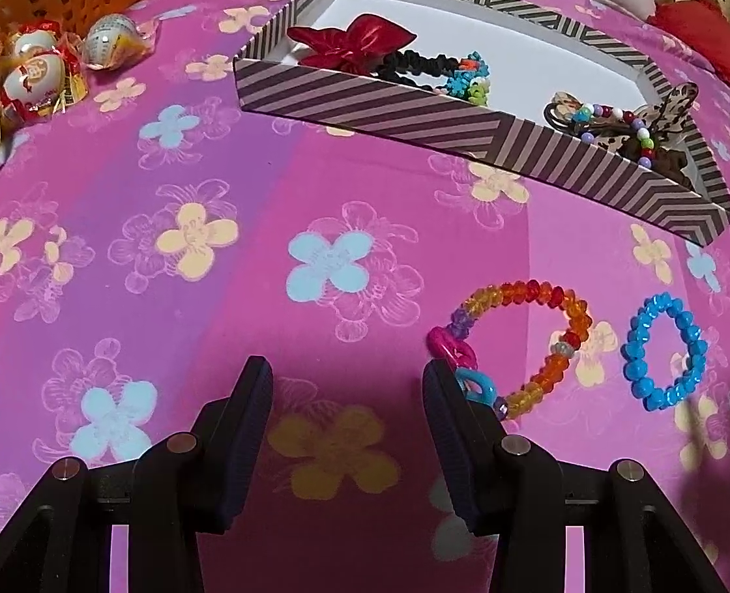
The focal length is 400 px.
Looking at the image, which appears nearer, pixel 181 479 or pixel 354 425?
pixel 181 479

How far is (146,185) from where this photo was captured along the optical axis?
0.587 feet

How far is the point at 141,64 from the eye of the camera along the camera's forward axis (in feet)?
0.774

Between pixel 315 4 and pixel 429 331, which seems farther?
pixel 315 4

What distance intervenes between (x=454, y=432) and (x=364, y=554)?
0.065m

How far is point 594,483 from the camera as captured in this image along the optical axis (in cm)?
7.1

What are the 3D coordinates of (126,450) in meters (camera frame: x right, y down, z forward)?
(-0.086, 0.058, 0.121)

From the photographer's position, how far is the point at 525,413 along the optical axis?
14.4 centimetres

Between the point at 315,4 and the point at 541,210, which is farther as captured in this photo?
the point at 315,4

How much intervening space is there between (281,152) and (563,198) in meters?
0.158

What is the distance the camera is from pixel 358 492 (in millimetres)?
126

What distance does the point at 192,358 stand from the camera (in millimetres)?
142

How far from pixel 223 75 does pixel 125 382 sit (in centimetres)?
20.8

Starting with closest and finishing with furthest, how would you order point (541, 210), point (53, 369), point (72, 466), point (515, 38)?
point (72, 466)
point (53, 369)
point (541, 210)
point (515, 38)

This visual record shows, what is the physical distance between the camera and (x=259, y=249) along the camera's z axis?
168 mm

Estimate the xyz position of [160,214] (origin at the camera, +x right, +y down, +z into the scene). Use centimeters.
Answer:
(-9.7, -3.8, 17.1)

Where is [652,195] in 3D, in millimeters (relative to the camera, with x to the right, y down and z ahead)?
(168, -55, 185)

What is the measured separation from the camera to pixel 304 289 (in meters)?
0.161

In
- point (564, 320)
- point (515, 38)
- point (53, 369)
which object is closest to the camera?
point (53, 369)

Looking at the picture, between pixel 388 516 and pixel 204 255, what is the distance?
12.8 centimetres

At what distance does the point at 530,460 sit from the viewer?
0.074 metres

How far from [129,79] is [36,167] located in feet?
0.317
